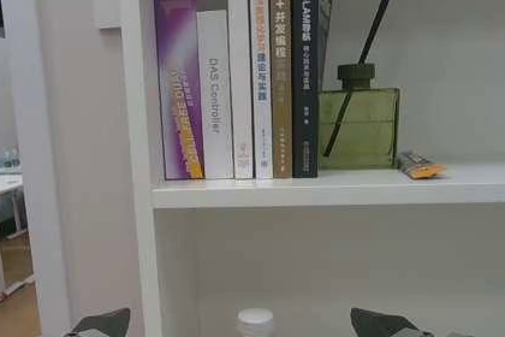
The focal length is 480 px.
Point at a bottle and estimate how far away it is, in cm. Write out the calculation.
Location: (254, 321)
Edge pixels: (238, 333), (273, 333)
Apparent size = 273 - 238 = 35 px
Actual size ≈ 3.7 cm
Distance = focal length · actual size / apparent size = 480 · 3.7 / 35 = 50.7 cm
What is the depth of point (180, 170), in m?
0.506
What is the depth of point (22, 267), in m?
3.622
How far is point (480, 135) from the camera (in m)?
0.636
